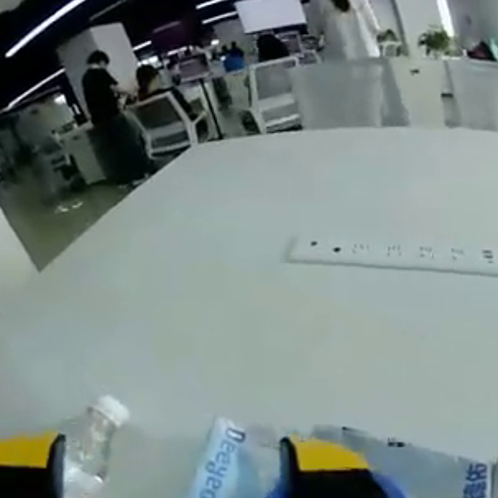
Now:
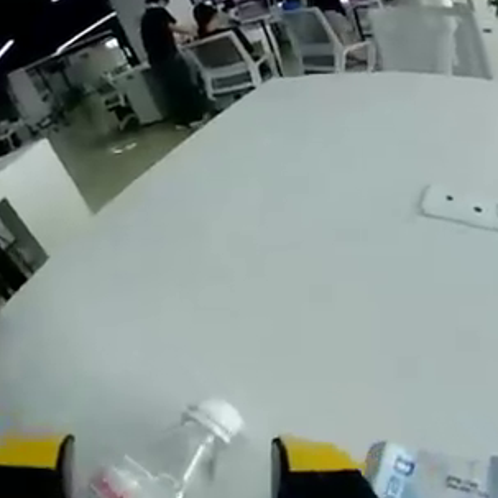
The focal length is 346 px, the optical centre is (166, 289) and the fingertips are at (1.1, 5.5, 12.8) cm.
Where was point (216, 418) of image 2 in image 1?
[108, 409]
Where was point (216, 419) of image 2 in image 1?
[108, 409]
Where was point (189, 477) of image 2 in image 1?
[91, 448]
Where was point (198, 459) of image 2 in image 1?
[97, 436]
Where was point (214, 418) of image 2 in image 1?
[107, 408]
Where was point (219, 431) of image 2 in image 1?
[111, 417]
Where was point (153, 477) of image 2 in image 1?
[72, 458]
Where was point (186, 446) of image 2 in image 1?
[90, 430]
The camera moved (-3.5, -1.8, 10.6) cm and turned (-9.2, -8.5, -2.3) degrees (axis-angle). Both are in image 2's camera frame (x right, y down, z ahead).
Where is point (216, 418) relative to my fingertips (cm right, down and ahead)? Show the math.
Same point in image 1: (108, 409)
Lens distortion: small
With the camera's turn undone = (108, 409) rotated by (9.2, 8.5, 2.3) degrees = (158, 347)
Parallax in y = 347 − 418 = -71 px
Pixels from centre = 347 − 289 = 58 px
Depth = (focal length × move down − pixels from centre × move ahead) / parallax = (346 × (-1.8) − 58 × 10.6) / (-71) = (-622.8 − 614.8) / (-71) = -1237.6 / (-71) = 17.4 cm
Right of the camera ≈ 2.7 cm
Down from the camera ≈ 6.9 cm
From the fingertips = (right, down, depth) − fingertips = (2.7, 6.9, 17.4) − (1.1, 5.5, 12.8) = (1.6, 1.4, 4.6) cm
Between the fingers? no
